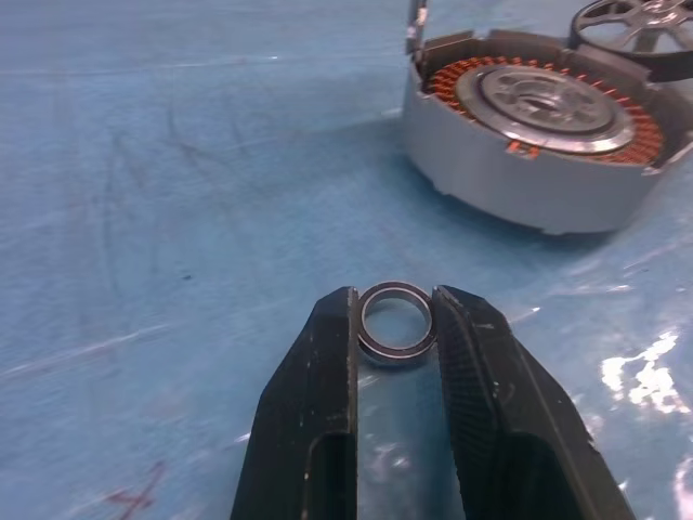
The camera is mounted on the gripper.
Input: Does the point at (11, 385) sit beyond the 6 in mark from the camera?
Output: no
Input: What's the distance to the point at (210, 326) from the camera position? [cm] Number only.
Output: 10.7
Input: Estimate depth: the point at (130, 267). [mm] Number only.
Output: 117
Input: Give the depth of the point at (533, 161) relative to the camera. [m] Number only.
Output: 0.119
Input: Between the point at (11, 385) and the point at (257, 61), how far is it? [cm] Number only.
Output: 16.8
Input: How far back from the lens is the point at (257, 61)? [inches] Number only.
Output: 8.0
